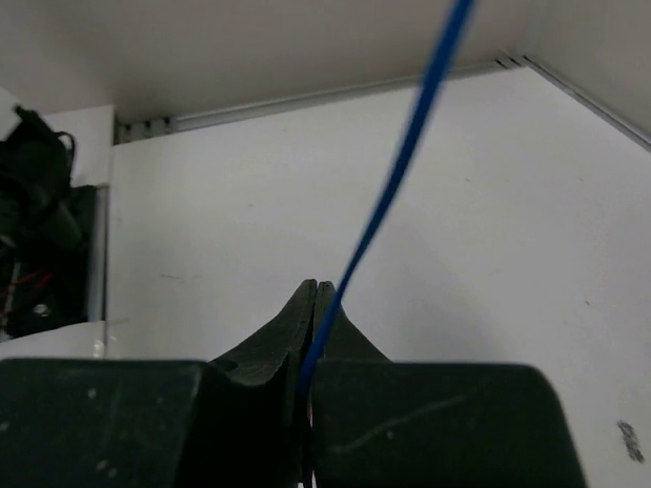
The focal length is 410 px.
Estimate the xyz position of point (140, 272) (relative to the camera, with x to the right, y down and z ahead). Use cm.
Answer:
(-19.2, 3.0, 43.1)

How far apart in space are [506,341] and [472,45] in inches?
23.63

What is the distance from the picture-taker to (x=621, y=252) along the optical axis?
17.06 inches

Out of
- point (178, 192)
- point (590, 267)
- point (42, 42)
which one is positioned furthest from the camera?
point (42, 42)

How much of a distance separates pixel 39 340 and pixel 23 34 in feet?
1.39

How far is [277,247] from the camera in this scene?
45.0 centimetres

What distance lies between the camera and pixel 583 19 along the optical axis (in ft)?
2.15

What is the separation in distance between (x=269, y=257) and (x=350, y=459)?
41.7cm

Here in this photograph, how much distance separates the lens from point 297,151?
0.56 m

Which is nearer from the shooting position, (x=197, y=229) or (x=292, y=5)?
(x=197, y=229)

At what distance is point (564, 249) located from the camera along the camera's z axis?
17.27 inches

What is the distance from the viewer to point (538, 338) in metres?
0.37

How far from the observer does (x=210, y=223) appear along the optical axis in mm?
476

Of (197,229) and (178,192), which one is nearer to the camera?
(197,229)

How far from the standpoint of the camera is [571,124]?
593 mm

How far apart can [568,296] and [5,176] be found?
510 mm

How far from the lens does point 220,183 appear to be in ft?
1.71

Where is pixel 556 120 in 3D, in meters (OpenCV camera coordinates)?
(0.344, -0.184, 0.600)

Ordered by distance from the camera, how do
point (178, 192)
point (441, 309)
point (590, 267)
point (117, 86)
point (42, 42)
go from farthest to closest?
point (117, 86)
point (42, 42)
point (178, 192)
point (590, 267)
point (441, 309)

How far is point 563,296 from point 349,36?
1.690 ft

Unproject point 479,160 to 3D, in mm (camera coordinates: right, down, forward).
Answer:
(204, -111, 542)

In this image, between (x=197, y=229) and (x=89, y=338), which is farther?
(x=197, y=229)

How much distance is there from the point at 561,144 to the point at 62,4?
0.69m
